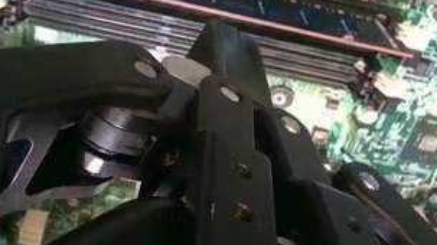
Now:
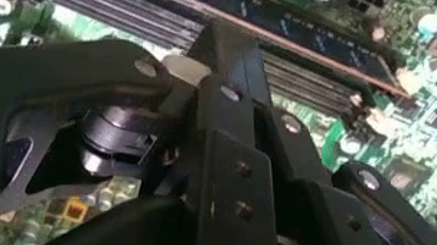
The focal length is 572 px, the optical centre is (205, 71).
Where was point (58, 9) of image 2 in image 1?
[38, 29]
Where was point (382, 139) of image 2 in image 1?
[396, 103]
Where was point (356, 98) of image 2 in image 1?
[360, 64]
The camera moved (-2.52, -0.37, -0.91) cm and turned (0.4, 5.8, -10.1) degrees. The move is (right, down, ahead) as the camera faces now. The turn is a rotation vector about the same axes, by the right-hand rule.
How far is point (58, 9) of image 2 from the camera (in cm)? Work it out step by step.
Match in image 1: (38, 29)
Lens distortion: small
With the camera's turn undone = (38, 29) rotated by (-0.4, -5.8, 10.1) degrees = (-16, -3)
Shift in x = -16 - 58 = -74 px
Pixels from centre = -16 - 205 = -221 px
Depth = (focal length * move right - pixels from centre * move ahead) / shift = (572 * (-2.52) - (-221) * (-0.91)) / (-74) = (-1441.44 - 201.11) / (-74) = -1642.55 / (-74) = 22.2 cm
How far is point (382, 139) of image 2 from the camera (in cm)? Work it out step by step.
Match in image 1: (396, 103)
Lens distortion: small
With the camera's turn undone = (396, 103) rotated by (-0.4, -5.8, 10.1) degrees = (325, 133)
Shift in x = 325 - 382 = -57 px
Pixels from centre = 325 - 205 = 120 px
Depth = (focal length * move right - pixels from centre * move ahead) / shift = (572 * (-2.52) - 120 * (-0.91)) / (-57) = (-1441.44 - (-109.2)) / (-57) = -1332.24 / (-57) = 23.4 cm
